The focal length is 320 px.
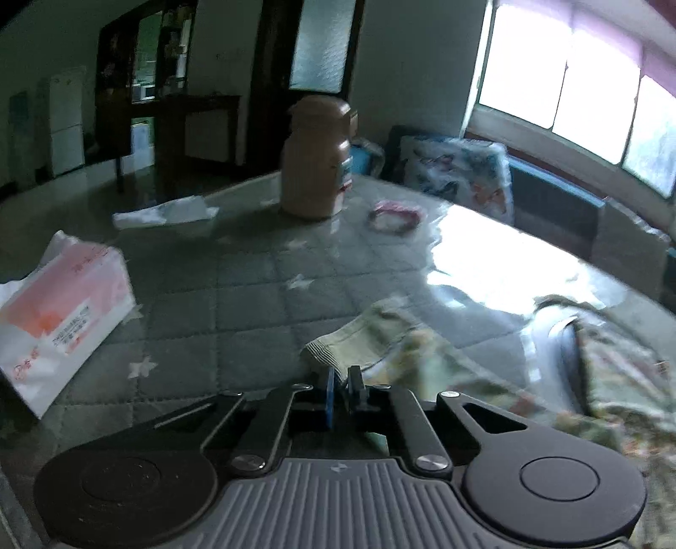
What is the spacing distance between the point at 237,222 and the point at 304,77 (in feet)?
8.104

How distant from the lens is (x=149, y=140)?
3227 mm

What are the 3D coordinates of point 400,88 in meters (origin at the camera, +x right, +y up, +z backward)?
(0.372, 1.306, -1.622)

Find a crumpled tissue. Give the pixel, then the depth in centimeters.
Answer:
(165, 211), 34.0 centimeters

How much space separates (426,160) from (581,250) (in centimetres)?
107.9

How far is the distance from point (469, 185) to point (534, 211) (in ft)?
1.603

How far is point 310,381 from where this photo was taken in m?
0.187

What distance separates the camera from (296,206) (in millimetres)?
376

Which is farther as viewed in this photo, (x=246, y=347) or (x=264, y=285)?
(x=264, y=285)

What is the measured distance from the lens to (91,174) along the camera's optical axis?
2588 mm

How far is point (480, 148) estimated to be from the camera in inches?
56.10

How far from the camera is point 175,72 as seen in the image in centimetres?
222.8

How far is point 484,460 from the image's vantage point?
6.0cm

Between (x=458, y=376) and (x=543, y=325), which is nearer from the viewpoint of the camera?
(x=458, y=376)

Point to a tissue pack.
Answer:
(64, 313)

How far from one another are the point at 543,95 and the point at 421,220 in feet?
8.276

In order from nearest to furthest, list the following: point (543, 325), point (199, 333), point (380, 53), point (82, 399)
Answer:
1. point (82, 399)
2. point (199, 333)
3. point (543, 325)
4. point (380, 53)

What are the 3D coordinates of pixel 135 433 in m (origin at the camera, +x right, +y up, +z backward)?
(-0.052, -0.035, -0.061)

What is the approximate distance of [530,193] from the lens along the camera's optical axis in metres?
1.487
